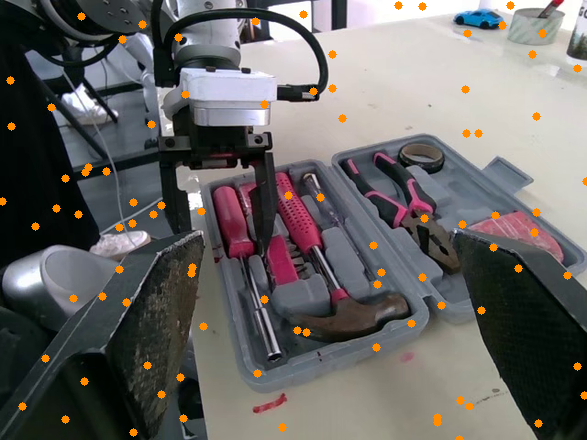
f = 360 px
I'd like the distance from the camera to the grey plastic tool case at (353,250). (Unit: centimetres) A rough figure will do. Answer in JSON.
{"value_cm": 27}
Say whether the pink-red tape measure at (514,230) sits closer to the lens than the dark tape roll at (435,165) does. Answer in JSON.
{"value": true}
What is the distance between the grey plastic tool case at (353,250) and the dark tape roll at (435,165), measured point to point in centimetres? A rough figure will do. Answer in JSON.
{"value_cm": 13}
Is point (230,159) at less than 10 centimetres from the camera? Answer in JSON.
{"value": false}
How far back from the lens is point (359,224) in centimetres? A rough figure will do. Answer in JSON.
{"value_cm": 28}
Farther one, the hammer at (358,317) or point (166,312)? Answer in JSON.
{"value": "hammer at (358,317)"}
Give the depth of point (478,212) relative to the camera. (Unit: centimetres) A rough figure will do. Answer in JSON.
{"value_cm": 28}
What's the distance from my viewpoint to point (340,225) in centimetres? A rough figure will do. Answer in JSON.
{"value_cm": 29}
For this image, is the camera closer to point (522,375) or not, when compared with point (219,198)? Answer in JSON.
{"value": true}
